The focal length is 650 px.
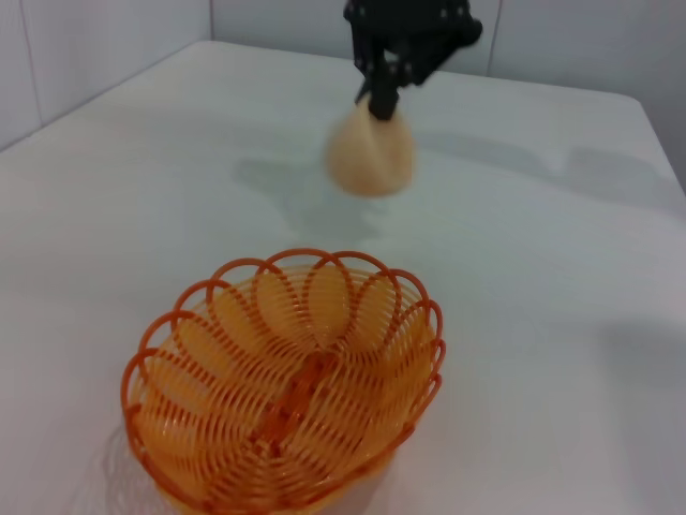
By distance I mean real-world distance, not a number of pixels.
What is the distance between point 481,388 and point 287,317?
114mm

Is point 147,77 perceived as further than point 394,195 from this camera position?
Yes

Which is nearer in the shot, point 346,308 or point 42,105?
point 346,308

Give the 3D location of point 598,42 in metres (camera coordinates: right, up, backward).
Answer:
(0.333, 0.277, -0.837)

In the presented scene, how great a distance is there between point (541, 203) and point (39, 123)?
0.458m

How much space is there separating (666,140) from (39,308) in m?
0.807

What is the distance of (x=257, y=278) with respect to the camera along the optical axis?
0.350 meters

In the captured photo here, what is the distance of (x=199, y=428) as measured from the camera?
0.295 m

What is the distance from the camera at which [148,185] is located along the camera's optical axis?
1.756 feet

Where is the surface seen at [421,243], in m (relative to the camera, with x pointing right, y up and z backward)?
(0.065, 0.013, -0.492)

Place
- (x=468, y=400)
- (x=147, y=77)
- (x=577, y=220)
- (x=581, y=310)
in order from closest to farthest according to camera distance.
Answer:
(x=468, y=400)
(x=581, y=310)
(x=577, y=220)
(x=147, y=77)

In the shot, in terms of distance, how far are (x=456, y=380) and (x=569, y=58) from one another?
633 mm

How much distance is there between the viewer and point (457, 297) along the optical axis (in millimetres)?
434

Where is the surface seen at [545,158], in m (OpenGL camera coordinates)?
(0.207, 0.101, -0.652)

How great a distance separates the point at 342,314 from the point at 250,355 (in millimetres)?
56

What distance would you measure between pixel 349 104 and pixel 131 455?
1.719 feet

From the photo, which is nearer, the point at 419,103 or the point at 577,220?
the point at 577,220

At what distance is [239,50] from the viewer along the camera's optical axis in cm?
88.5

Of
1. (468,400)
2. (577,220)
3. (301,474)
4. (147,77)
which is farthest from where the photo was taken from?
(147,77)

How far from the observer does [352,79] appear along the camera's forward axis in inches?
32.19

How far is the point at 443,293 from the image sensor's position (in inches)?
17.24

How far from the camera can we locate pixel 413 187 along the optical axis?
57.3cm

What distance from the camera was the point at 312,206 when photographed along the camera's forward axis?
527 millimetres
